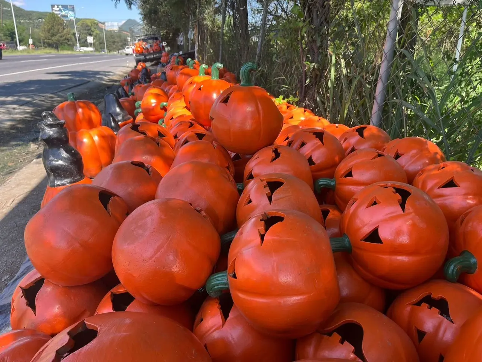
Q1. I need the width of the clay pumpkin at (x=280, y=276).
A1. 27.4 centimeters

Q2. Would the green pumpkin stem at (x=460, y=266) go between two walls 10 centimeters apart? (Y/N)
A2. Y

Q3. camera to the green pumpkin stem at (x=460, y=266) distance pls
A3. 96.1 centimeters

